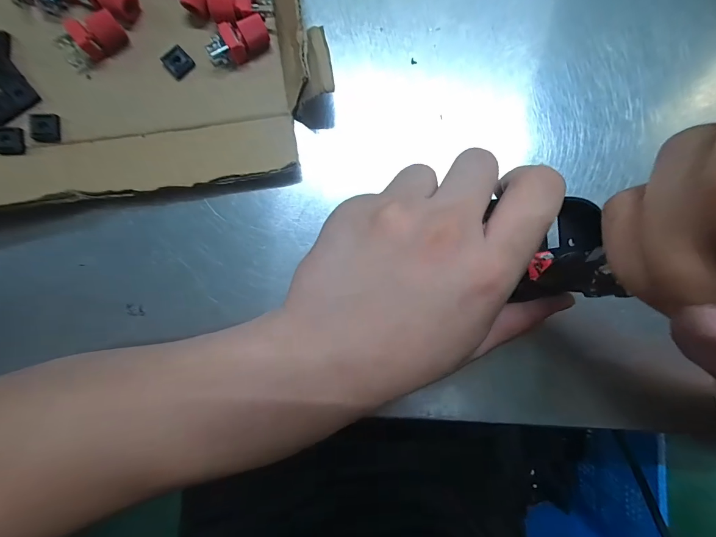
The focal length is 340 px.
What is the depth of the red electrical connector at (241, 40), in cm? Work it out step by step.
Endpoints: (206, 51), (269, 33)
Real size ~ 3.5 cm
Size in pixels = sqrt((269 - 206)**2 + (51 - 33)**2) = 66 px
Distance from the camera = focal length * real size / size in pixels = 340 * 3.5 / 66 = 18.0 cm
